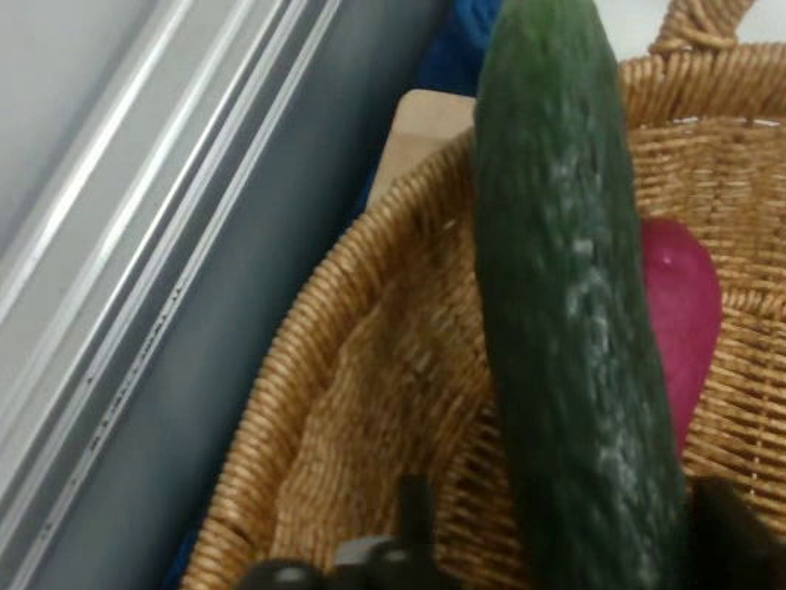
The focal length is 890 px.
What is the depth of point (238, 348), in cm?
56.6
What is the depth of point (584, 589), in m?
0.179
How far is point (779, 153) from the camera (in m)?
0.266
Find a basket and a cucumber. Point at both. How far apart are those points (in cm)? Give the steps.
Basket: at (760, 139), depth ≈ 26.3 cm
Cucumber: at (593, 459), depth ≈ 18.2 cm
Offset across the image ≈ 10.6 cm
Depth offset = 26.3 - 18.2 = 8.1 cm
Straight-line distance = √(offset across the image² + depth offset²) = √(10.6² + 8.1²) = 13.3 cm
